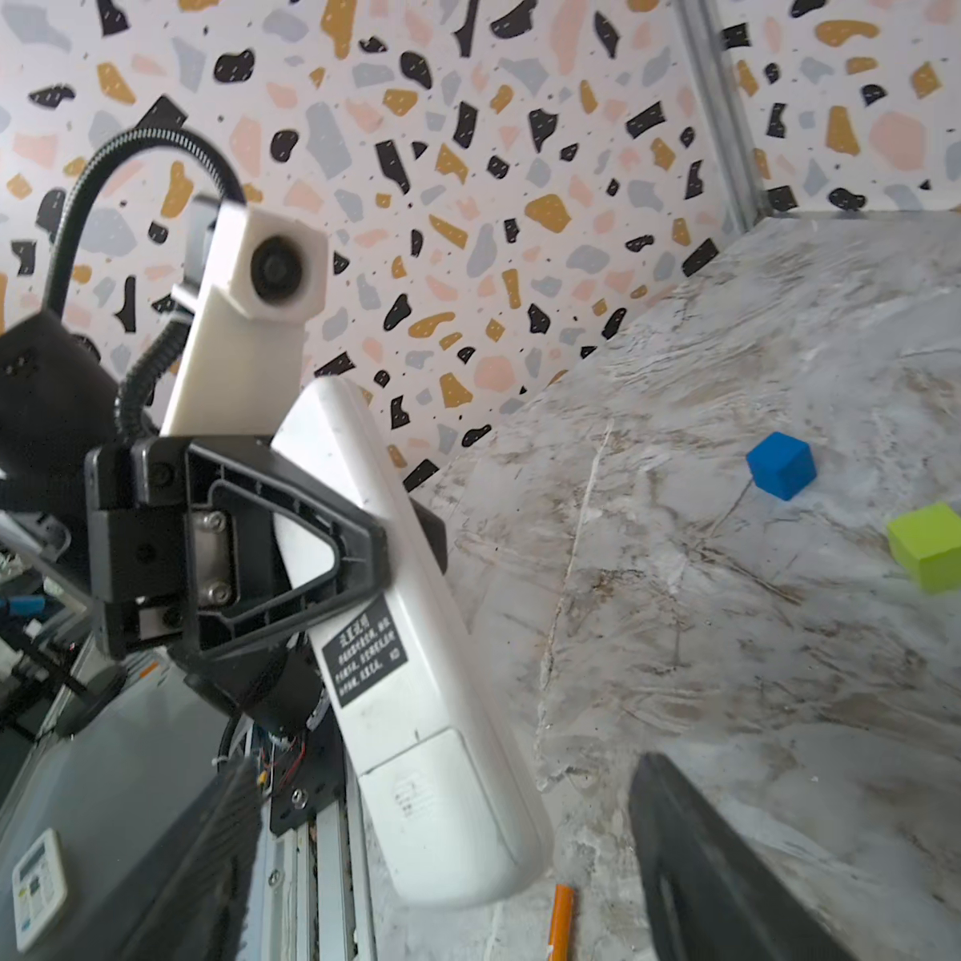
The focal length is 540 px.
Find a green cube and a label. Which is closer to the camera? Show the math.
Green cube: pixel (936, 545), depth: about 28.6 cm
Label: pixel (365, 652), depth: about 14.5 cm
Compare the depths: 14.5 < 28.6
Closer: label
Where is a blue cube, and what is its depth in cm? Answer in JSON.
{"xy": [782, 465], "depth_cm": 37.9}
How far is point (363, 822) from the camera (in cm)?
40.2
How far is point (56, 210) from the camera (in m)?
0.600
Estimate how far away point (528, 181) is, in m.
0.696
